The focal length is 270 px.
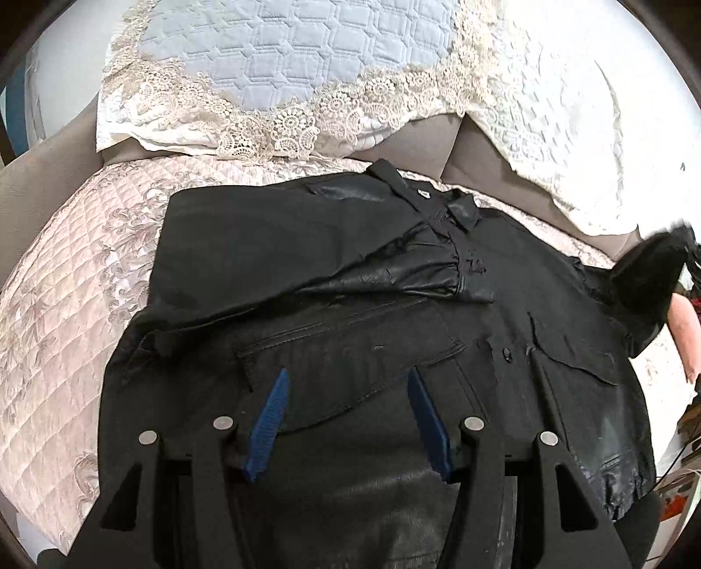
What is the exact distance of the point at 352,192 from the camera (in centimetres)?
30.3

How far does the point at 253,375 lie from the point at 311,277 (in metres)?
0.079

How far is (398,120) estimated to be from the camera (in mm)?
352

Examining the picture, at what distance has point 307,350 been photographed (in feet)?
0.568

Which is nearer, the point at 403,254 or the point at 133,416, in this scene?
the point at 133,416

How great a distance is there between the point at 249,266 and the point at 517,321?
0.860 feet

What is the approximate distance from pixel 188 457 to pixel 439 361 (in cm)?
17.6

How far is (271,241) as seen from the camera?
0.208 m

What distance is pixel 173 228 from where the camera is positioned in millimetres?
199

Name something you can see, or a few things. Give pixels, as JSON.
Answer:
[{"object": "pillows", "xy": [285, 65]}, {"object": "bed", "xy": [65, 328]}]

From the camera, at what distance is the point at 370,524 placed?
103 millimetres

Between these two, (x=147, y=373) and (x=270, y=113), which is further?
(x=270, y=113)

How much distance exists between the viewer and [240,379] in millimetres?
149

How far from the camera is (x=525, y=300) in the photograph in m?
0.273

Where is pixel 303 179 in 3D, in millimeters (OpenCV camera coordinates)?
(-52, -145, 302)

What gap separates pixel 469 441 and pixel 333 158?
436mm

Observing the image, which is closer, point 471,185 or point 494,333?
point 494,333

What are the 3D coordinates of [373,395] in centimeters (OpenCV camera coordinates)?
(1.7, 6.1, 16.3)
